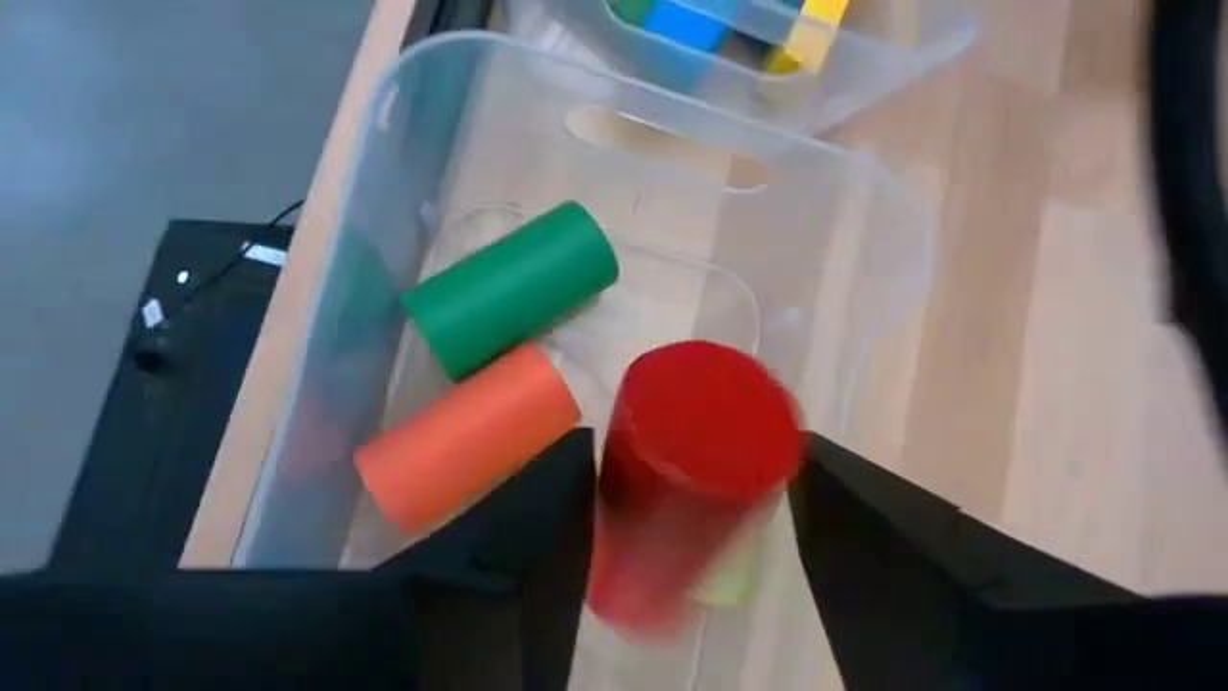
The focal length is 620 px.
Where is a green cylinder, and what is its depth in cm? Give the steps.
Position in the image: (511, 286)
Edge pixels: (424, 340), (606, 238)
Size in the image = √((606 − 424)² + (340 − 238)²) = 209 px
Physical size ≈ 6.0 cm
Distance from the camera = focal length × physical size / size in the image = 620 × 6.0 / 209 = 17.8 cm
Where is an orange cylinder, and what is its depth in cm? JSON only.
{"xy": [467, 436], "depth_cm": 17.4}
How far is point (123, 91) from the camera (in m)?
0.94
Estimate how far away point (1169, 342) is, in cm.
27.2
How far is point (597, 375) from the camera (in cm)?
21.2
